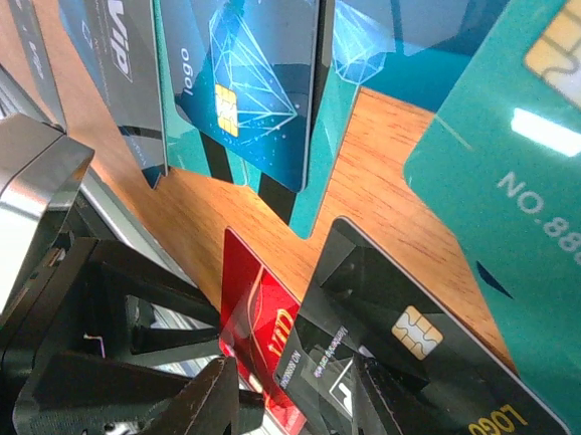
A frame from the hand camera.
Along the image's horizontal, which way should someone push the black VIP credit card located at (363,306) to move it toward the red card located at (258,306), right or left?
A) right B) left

B

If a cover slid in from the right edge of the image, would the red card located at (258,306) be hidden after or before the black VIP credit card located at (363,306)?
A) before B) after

B

